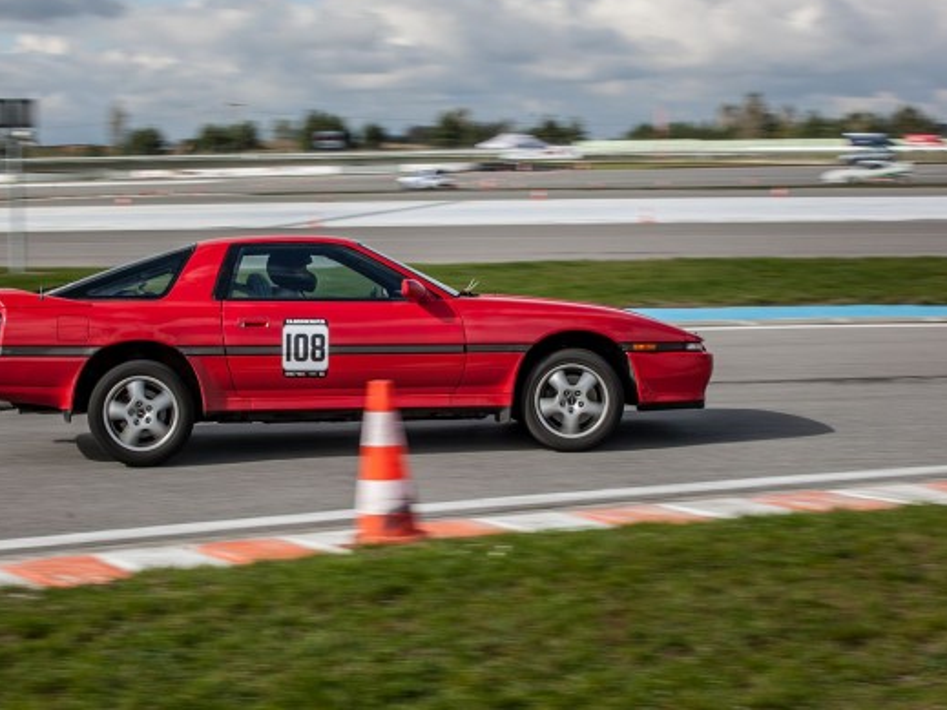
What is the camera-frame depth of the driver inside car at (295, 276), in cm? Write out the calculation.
Edge pixels: (267, 274), (315, 274)
Real size across the line of sight ≈ 29.0 cm
Size in the image = 315 − 267 = 48 px
Focal length ≈ 1410 px
Distance = focal length × real size ÷ size in the image = 1410 × 29.0 ÷ 48 = 851.9 cm
